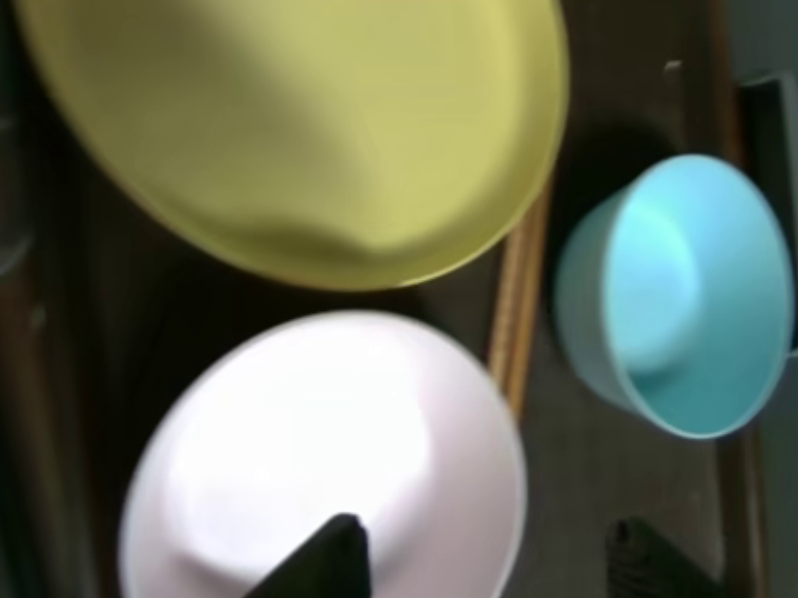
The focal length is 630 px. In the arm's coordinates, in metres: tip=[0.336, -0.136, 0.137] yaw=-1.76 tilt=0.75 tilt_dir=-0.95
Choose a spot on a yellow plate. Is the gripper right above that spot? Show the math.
Yellow plate: pixel (318, 112)
Where the gripper would land: (254, 442)
Gap right in the picture ≈ 0.018 m
Gap up in the picture ≈ 0.118 m
Picture right, in the arm's axes = (cos(yaw), sin(yaw)) = (cos(-1.76), sin(-1.76)) = (-0.188, -0.982)
Picture up, in the arm's axes = (-sin(yaw), cos(yaw)) = (0.982, -0.188)
Move = gap right × picture right + gap up × picture up = 0.018 × (-0.188, -0.982) + 0.118 × (0.982, -0.188) = (0.112, -0.040) m
Goal = tip + move = (0.336, -0.136) + (0.112, -0.040) = (0.448, -0.176) m
Length of the move = √(0.112² + (-0.040)²) = 0.119 m
Lined up (within 0.02 m)? 0.119 ≥ 0.02, so no
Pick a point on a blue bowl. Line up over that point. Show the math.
Blue bowl: pixel (672, 277)
Where the gripper would land: (254, 442)
Gap right in the picture ≈ 0.200 m
Gap up in the picture ≈ 0.072 m
Picture right, in the arm's axes = (cos(yaw), sin(yaw)) = (cos(-1.76), sin(-1.76)) = (-0.188, -0.982)
Picture up, in the arm's axes = (-sin(yaw), cos(yaw)) = (0.982, -0.188)
Move = gap right × picture right + gap up × picture up = 0.200 × (-0.188, -0.982) + 0.072 × (0.982, -0.188) = (0.033, -0.210) m
Goal = tip + move = (0.336, -0.136) + (0.033, -0.210) = (0.369, -0.346) m
Length of the move = √(0.033² + (-0.210)²) = 0.213 m
Lined up already (within 0.02 m)? 0.213 ≥ 0.02, so no
